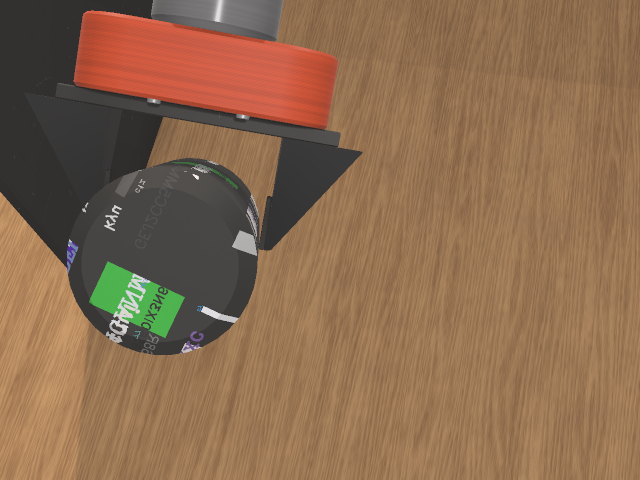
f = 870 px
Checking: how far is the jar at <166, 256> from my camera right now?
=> 28.4 cm
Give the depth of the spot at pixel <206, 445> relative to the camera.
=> 132.7 cm
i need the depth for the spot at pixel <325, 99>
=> 33.9 cm
